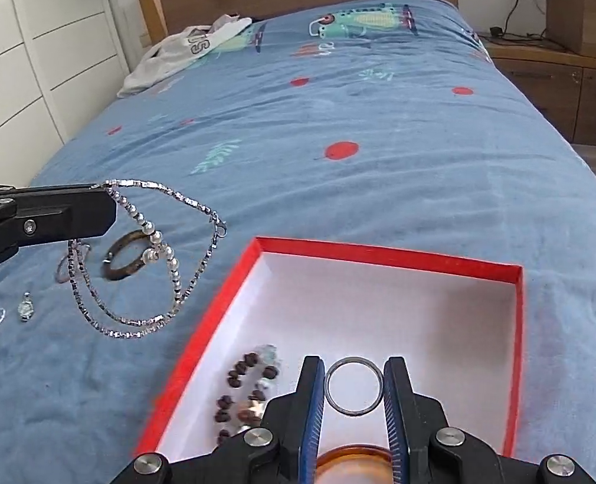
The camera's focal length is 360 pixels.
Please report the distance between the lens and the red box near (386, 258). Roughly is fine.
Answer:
25 cm
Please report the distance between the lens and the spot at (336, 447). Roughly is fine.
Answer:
19 cm
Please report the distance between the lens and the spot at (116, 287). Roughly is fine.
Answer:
35 cm
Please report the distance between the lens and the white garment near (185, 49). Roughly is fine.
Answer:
130 cm
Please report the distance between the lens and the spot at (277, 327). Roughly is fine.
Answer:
27 cm
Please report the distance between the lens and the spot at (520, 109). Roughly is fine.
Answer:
51 cm
